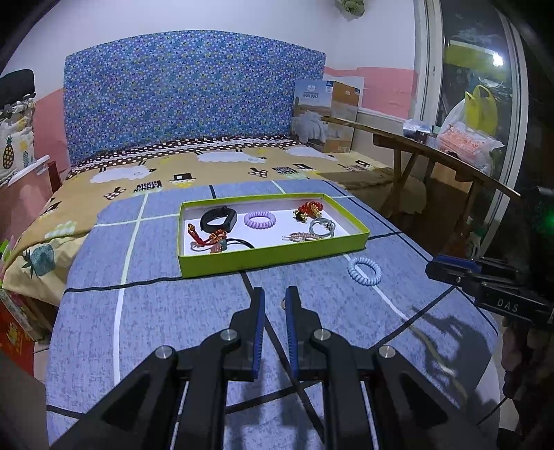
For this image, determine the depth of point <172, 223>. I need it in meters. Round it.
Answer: 0.34 m
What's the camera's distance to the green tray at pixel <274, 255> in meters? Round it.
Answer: 0.26 m
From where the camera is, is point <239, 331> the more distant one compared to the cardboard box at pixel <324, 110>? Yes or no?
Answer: No
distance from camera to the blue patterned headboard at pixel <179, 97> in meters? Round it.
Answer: 1.05 m
